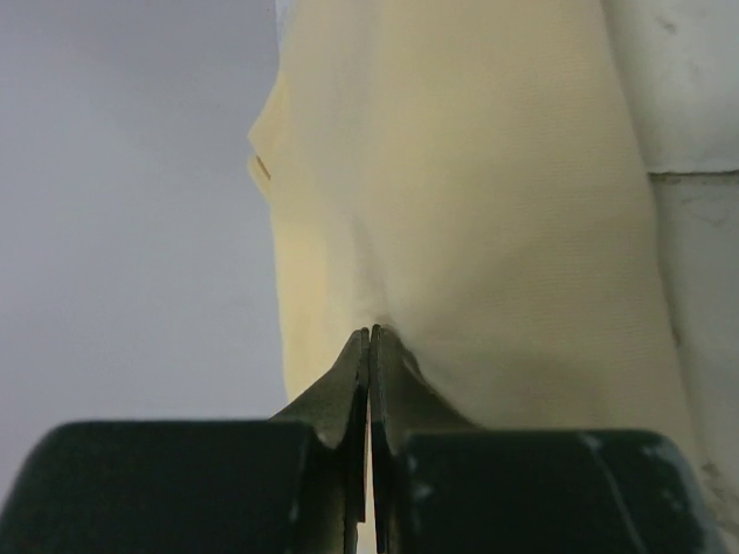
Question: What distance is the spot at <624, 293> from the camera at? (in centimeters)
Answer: 9.0 centimeters

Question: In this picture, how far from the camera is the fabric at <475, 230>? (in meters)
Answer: 0.115 meters

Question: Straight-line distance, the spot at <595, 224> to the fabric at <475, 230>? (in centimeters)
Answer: 3.0 centimeters

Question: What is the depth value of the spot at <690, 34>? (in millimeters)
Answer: 79 millimeters

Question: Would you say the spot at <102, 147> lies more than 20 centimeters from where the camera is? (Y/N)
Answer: Y

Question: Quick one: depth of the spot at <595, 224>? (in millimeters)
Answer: 93 millimeters

